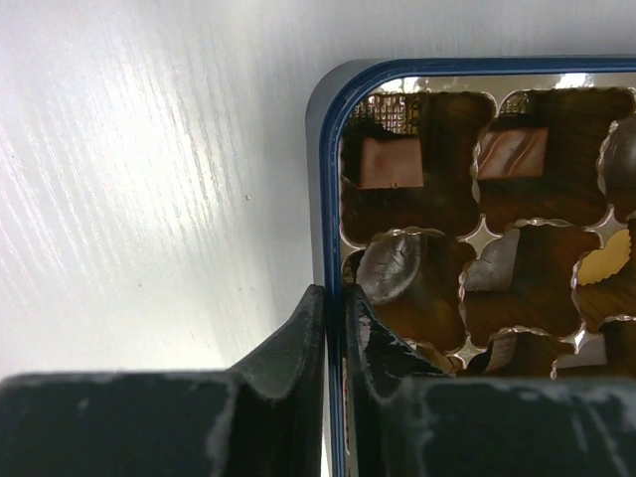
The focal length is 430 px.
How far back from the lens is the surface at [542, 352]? 16.2 cm
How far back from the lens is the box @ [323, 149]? 10.5 cm
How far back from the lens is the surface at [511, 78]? 10.7 cm
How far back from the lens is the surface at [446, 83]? 10.7 cm
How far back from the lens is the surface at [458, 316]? 14.7 cm
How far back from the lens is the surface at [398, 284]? 16.3 cm
